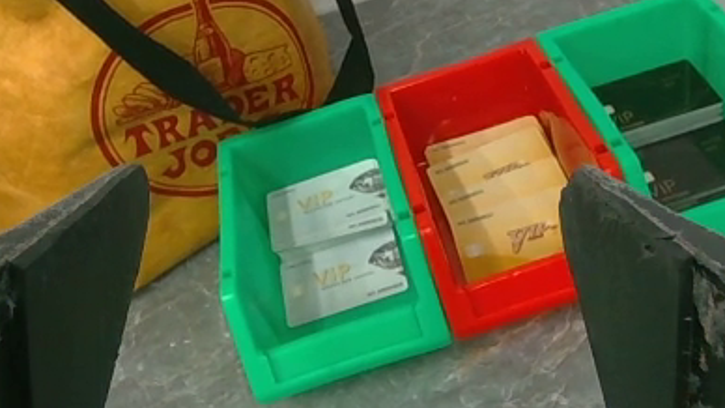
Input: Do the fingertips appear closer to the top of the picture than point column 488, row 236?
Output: Yes.
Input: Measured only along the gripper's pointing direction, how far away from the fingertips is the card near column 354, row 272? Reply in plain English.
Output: Along the tool axis, the card near column 354, row 272 sits beyond the tool tip by 0.146 m.
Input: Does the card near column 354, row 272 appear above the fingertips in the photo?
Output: No.
